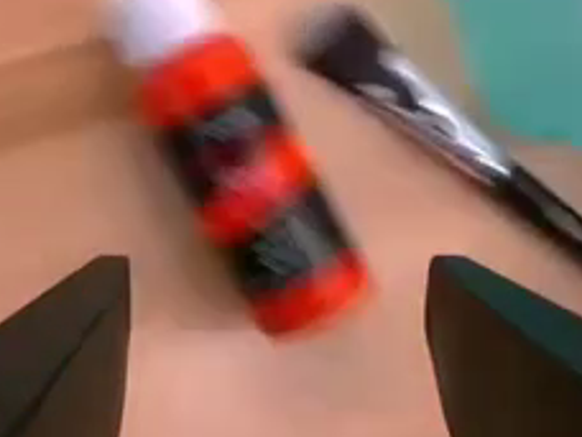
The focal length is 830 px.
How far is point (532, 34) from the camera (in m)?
0.258
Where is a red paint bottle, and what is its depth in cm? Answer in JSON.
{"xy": [236, 152], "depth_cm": 20.7}
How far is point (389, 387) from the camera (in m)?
0.242
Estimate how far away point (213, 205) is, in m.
0.212
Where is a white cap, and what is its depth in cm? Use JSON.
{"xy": [162, 16], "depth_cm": 21.2}
